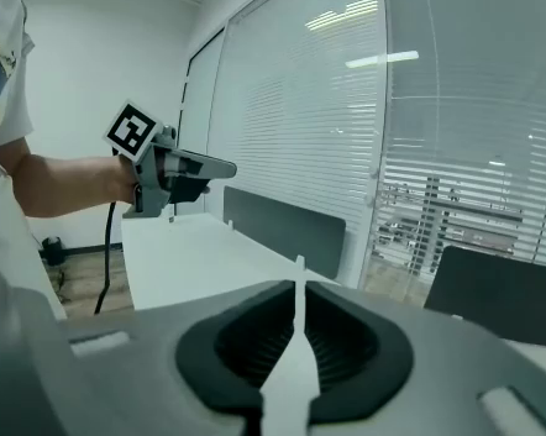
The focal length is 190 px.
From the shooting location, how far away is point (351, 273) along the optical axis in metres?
0.61

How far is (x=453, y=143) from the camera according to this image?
0.34 metres

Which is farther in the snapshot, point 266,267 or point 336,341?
point 266,267

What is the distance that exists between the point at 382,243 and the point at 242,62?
1.29 metres

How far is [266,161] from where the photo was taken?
2.891ft

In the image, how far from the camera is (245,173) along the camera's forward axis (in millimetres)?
1021

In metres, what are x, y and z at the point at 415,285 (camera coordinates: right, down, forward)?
(0.421, 0.224, 0.465)

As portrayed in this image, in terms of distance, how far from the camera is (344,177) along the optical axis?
1.972 ft

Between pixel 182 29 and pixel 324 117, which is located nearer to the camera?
pixel 324 117

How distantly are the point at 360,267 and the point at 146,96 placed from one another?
8.944ft

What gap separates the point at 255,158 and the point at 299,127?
0.32m

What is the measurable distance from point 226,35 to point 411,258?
1923mm

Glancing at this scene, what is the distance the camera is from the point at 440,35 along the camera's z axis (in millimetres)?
259

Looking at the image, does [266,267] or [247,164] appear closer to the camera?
[266,267]

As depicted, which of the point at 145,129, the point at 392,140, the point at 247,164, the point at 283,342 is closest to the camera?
the point at 283,342

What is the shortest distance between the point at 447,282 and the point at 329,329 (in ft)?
1.75

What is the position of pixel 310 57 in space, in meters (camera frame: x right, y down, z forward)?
(0.144, -0.685, 0.610)

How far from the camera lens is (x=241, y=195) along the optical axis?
3.335 feet

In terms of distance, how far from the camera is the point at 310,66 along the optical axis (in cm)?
61.8

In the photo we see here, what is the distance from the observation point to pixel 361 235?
57.1cm

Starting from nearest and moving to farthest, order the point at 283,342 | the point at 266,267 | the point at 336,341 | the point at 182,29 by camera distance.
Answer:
the point at 336,341 < the point at 283,342 < the point at 266,267 < the point at 182,29

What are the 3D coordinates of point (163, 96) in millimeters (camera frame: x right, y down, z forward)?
(-1423, -1439, 1900)

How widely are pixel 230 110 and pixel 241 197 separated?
1.946 ft
